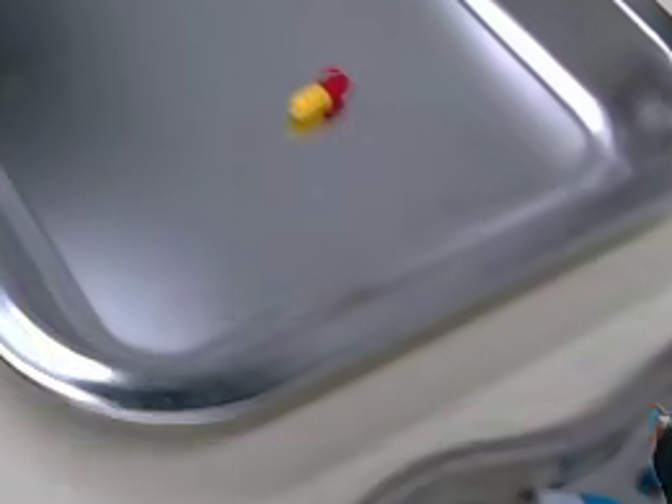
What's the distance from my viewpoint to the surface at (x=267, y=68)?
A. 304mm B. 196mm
A
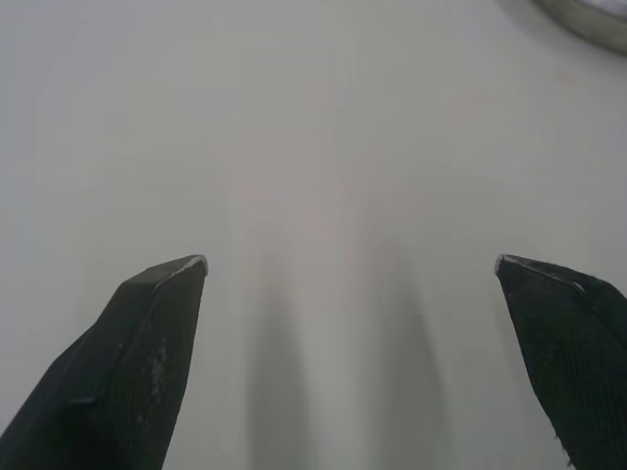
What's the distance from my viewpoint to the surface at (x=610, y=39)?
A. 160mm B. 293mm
A
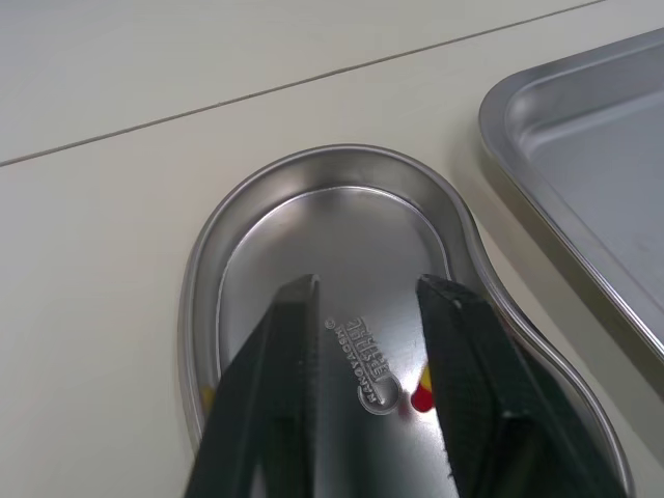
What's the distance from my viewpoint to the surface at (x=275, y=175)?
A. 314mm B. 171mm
B
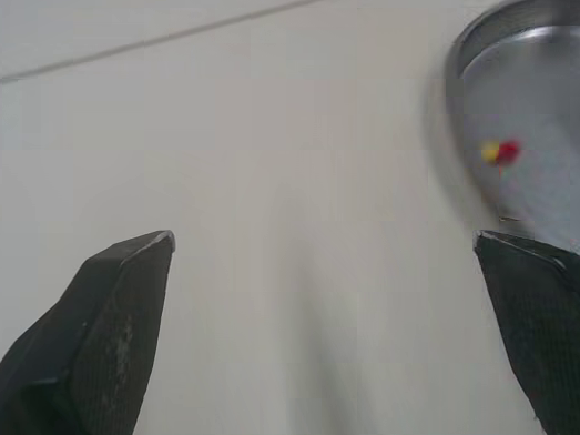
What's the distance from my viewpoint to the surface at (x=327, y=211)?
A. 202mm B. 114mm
A
